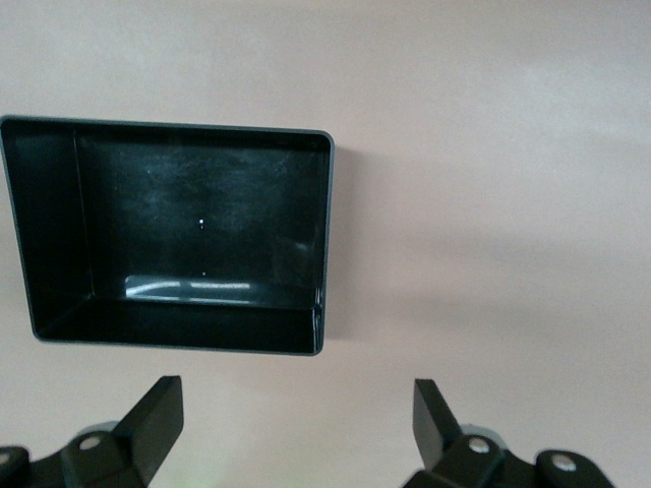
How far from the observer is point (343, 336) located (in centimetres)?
51.7

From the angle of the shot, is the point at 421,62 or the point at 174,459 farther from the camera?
the point at 174,459

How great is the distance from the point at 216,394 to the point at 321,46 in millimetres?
465

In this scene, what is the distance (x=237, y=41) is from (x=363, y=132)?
173mm

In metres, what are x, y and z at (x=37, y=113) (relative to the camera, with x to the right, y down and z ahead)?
(-0.343, -0.156, 0.460)

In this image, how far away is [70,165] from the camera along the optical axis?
43.8 cm

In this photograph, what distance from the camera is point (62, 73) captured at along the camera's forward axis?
0.445 meters

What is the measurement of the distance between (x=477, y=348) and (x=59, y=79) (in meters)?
0.607

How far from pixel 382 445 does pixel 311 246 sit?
313mm

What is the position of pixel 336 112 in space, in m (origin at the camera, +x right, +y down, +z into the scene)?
(0.009, -0.154, 0.453)

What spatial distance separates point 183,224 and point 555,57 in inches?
18.56

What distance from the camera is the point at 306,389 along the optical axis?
1.758ft

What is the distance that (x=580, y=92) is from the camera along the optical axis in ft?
1.462

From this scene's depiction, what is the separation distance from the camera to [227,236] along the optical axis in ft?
1.581

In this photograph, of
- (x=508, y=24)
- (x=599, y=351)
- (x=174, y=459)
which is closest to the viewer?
(x=508, y=24)

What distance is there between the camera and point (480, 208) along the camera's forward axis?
18.79 inches

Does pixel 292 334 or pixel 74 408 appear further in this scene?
pixel 74 408

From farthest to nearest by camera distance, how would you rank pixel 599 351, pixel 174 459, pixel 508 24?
pixel 174 459
pixel 599 351
pixel 508 24

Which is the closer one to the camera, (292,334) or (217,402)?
(292,334)

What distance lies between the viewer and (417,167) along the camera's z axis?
46.7 cm

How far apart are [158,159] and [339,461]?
1.559ft

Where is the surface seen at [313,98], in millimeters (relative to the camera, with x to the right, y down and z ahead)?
(-16, -169, 450)

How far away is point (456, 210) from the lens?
47.8 centimetres
